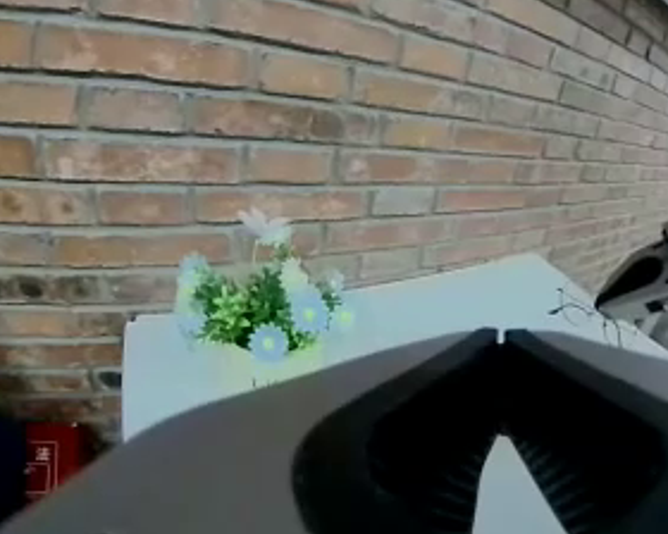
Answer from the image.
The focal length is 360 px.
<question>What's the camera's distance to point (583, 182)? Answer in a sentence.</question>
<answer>That's 71.4 centimetres.</answer>
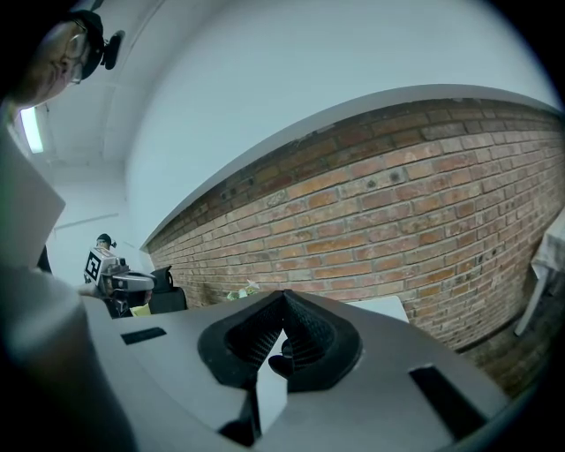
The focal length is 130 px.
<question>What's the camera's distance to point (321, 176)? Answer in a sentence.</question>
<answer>That's 45.5 centimetres.</answer>
